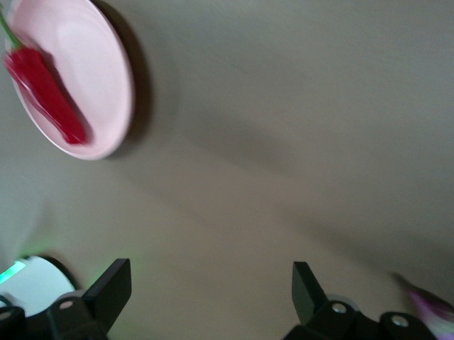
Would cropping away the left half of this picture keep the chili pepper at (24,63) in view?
No
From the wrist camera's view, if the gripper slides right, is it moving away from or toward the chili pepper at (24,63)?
Away from
